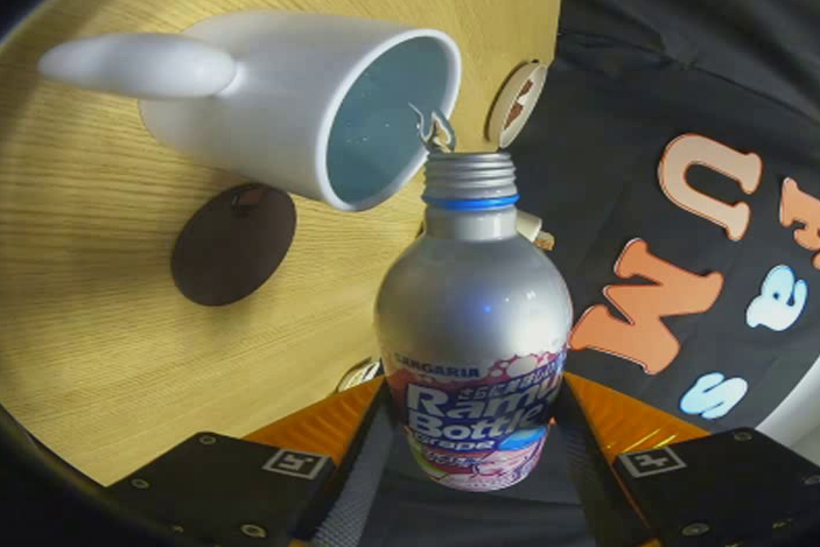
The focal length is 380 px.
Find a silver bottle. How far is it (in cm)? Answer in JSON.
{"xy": [472, 297], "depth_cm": 10.0}
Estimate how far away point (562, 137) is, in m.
0.800
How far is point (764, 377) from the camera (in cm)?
72.2
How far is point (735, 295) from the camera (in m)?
0.735
